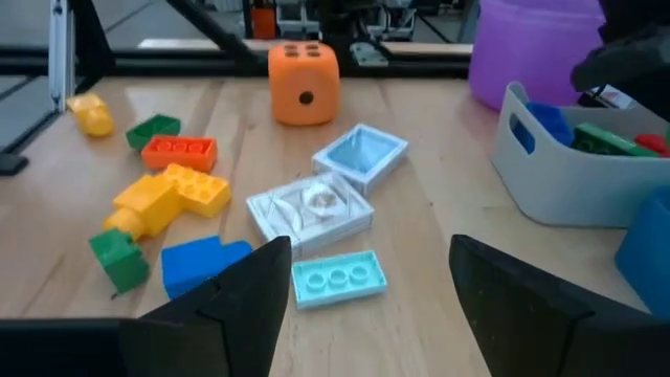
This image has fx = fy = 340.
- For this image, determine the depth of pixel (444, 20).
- 142.0 in, roughly.
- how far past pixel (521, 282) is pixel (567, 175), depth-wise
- Roughly 8.0 in.
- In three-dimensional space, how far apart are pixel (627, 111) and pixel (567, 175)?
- Roughly 6.9 in in a straight line.
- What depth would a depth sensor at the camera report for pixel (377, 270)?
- Depth: 9.7 in.
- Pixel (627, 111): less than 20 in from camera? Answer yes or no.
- yes
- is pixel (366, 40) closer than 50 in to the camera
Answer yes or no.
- yes
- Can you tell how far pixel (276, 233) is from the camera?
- That's 10.2 in.
